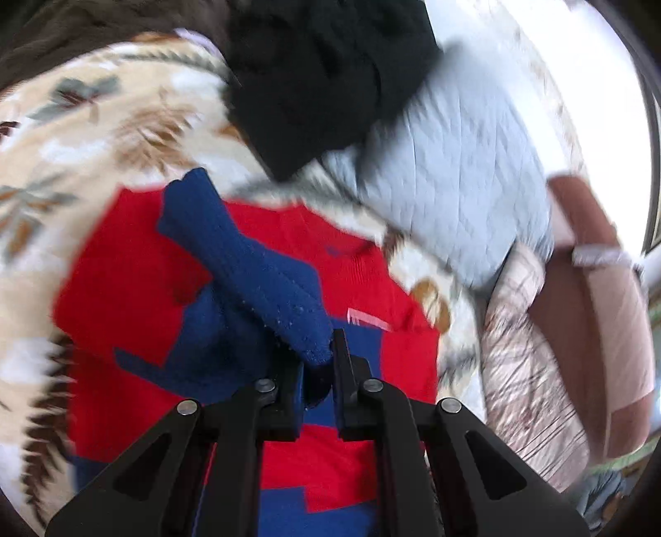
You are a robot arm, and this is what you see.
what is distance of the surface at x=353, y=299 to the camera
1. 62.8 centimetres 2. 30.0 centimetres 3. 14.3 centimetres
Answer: 2
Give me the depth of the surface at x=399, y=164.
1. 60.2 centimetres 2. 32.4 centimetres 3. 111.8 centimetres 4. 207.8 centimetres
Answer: 2
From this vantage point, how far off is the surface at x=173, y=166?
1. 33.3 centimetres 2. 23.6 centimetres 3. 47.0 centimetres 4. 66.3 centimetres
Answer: 2
